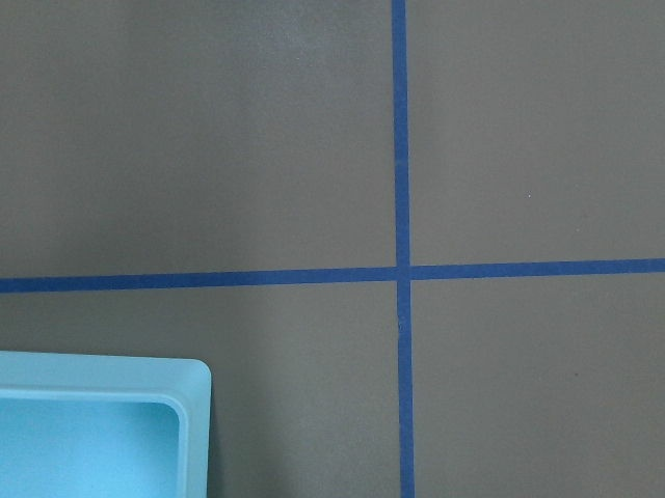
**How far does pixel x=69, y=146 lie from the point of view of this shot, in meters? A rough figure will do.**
Around 0.33 m.

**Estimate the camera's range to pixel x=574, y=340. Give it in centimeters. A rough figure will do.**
I'd estimate 35 cm.

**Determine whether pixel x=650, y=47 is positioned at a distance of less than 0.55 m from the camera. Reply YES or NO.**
YES

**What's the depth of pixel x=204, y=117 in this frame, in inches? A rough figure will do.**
I'd say 13 in.

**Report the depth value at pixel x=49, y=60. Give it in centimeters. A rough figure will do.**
Roughly 33 cm.

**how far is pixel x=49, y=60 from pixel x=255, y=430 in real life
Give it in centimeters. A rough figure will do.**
I get 30 cm.

